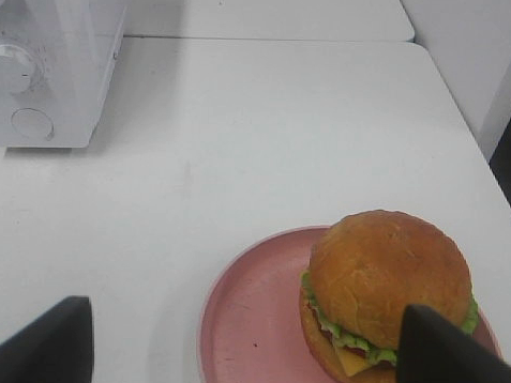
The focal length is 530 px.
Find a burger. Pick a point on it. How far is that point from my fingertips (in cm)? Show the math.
Where the fingertips would meet: pixel (252, 336), depth ≈ 12.0 cm
Burger: pixel (381, 261), depth ≈ 32.2 cm
Forward = object depth − fingertip depth = 32.2 − 12.0 = 20.2 cm
Right of the fingertips ≈ 7.8 cm
Down from the fingertips ≈ 0.7 cm
Straight-line distance = √(forward² + right² + down²) = √(20.2² + 7.8² + 0.7²) = 21.7 cm
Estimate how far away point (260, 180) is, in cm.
51.2
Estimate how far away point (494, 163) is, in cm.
62.3
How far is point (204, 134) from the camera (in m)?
0.56
